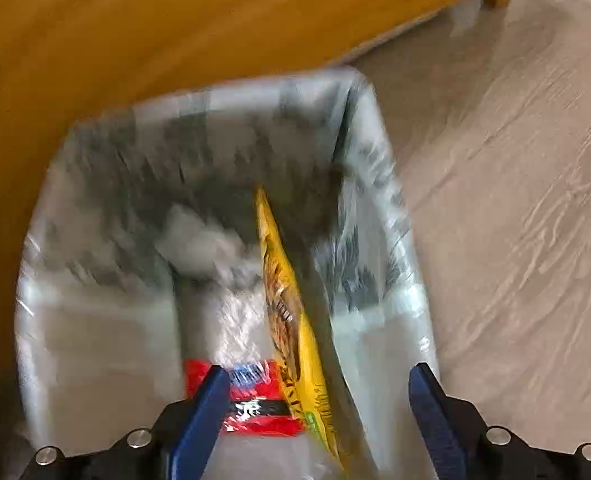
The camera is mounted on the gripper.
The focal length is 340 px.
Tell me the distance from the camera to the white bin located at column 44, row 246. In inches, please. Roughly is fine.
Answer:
7 inches.
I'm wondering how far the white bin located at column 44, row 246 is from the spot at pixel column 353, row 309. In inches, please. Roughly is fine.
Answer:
8 inches.
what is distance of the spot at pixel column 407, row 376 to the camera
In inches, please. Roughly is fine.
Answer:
5 inches.
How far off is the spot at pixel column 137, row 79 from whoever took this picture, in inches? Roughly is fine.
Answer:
9 inches.
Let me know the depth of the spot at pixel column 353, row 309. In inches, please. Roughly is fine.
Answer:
8 inches.
